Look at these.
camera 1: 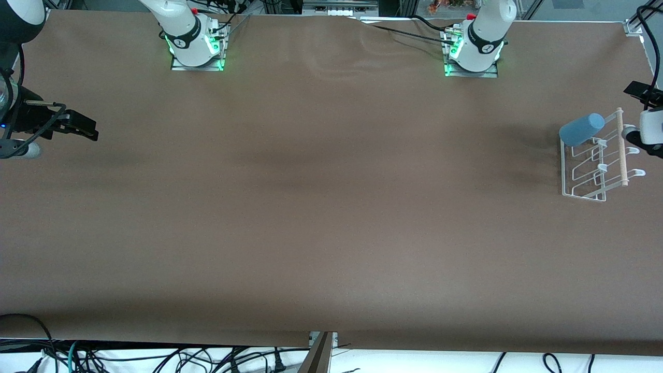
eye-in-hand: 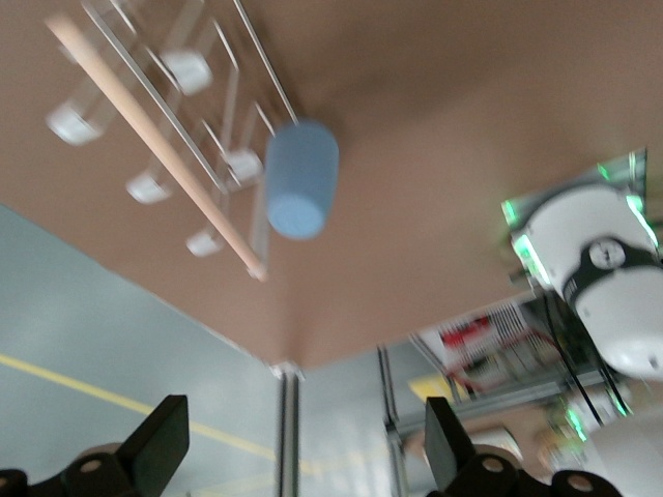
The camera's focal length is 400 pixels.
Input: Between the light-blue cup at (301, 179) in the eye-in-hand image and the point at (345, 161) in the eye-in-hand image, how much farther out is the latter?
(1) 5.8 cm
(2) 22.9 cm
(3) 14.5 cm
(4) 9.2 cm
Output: 3
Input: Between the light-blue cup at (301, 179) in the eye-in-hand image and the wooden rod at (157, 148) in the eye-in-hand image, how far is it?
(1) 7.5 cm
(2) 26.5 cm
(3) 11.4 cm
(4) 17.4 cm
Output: 4
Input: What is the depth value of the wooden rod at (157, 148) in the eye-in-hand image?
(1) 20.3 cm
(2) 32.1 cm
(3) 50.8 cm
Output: 1
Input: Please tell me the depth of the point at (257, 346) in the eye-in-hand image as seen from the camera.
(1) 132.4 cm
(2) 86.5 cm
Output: 2
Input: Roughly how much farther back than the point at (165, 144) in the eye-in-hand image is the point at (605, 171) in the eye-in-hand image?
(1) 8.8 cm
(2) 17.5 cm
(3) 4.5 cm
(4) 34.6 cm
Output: 4
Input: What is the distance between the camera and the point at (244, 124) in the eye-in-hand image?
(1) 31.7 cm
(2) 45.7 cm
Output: 2
